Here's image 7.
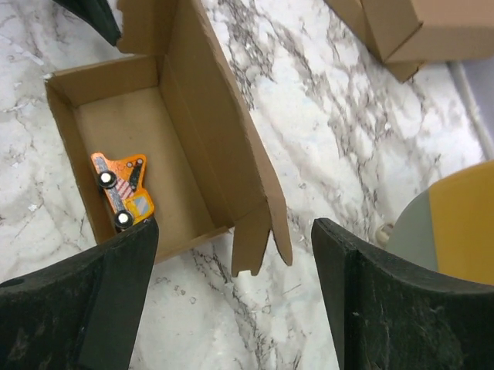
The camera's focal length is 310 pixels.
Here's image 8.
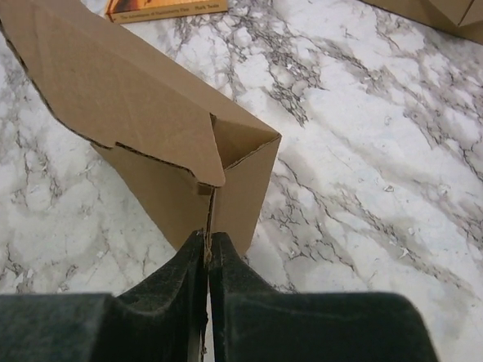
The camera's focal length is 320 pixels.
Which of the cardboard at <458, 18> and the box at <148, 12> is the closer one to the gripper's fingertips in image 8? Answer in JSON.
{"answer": "cardboard"}
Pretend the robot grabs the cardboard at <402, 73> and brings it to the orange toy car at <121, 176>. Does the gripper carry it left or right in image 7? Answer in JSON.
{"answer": "left"}
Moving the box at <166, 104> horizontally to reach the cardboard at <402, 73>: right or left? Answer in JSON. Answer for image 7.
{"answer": "right"}
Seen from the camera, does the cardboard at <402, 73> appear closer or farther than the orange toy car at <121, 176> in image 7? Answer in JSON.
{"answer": "farther"}
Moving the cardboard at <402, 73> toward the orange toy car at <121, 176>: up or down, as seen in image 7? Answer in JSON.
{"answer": "down"}
